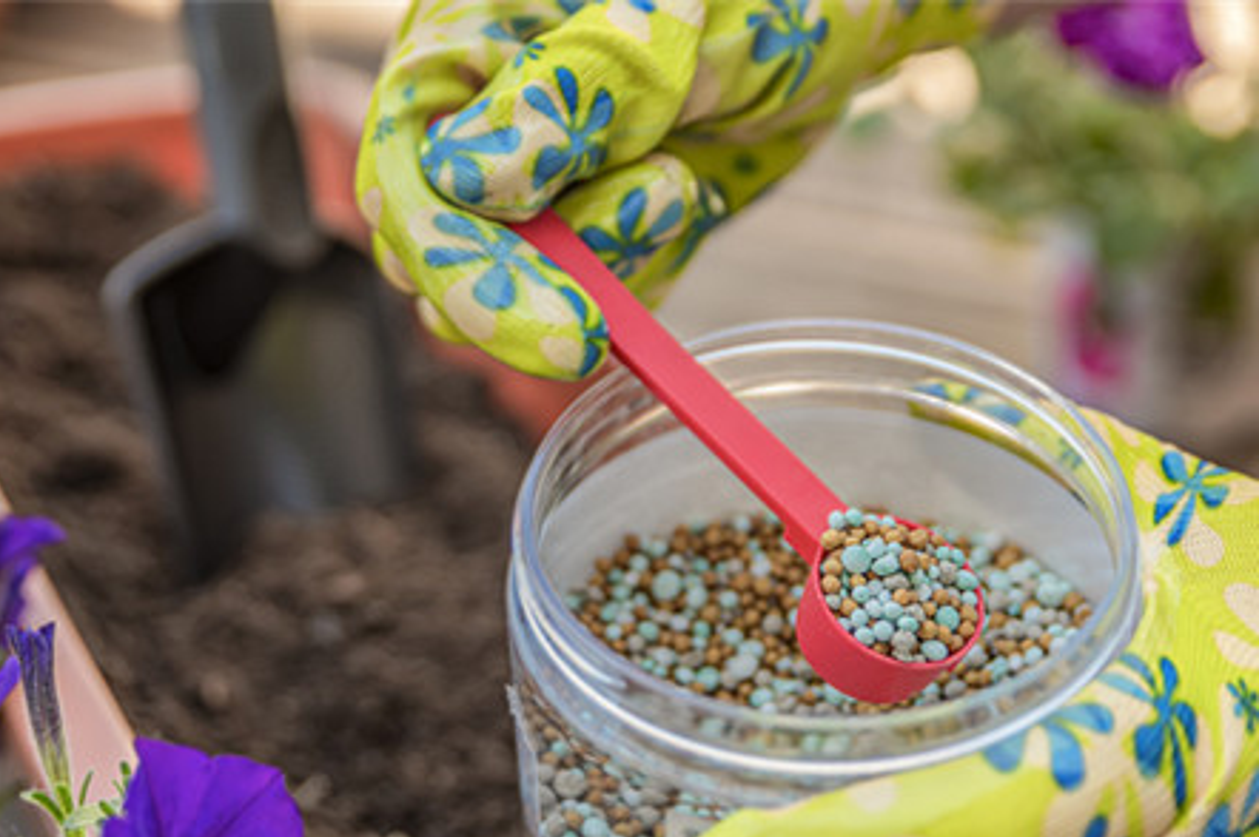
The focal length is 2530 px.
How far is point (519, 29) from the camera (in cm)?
46.3
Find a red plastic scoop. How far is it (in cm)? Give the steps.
Position in the image: (744, 462)
Endpoints: (551, 212), (910, 696)
Span in pixels = sqrt((910 - 551)^2 + (696 - 212)^2) = 603 px
True span: about 10.4 cm
Distance = focal length * true span / span in pixels = 2530 * 10.4 / 603 = 43.6 cm
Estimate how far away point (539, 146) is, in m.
0.43
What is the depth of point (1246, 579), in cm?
42.5
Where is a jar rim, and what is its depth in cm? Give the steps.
Position in the image: (967, 741)
Endpoints: (511, 599), (1137, 559)
Span in pixels = sqrt((1137 - 511)^2 + (599 - 559)^2) = 627 px
True span: about 10.3 cm
Distance = focal length * true span / span in pixels = 2530 * 10.3 / 627 = 41.6 cm
